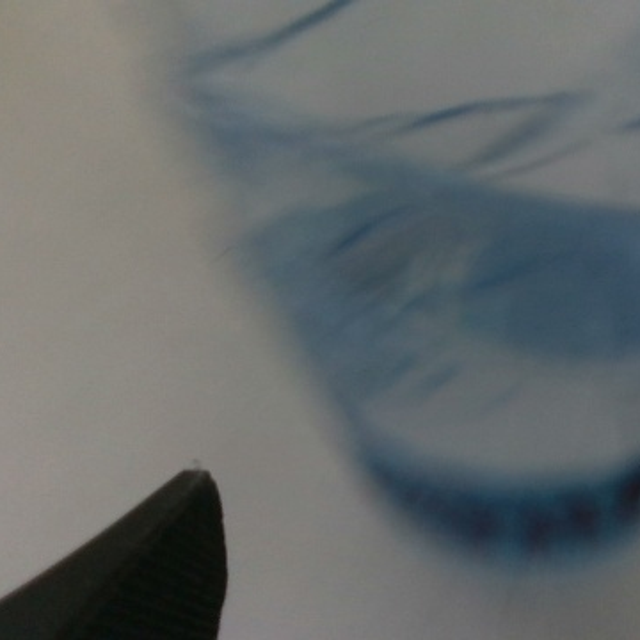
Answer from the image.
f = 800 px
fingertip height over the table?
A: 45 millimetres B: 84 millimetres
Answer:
A: 45 millimetres
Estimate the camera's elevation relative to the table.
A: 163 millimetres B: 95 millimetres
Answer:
A: 163 millimetres
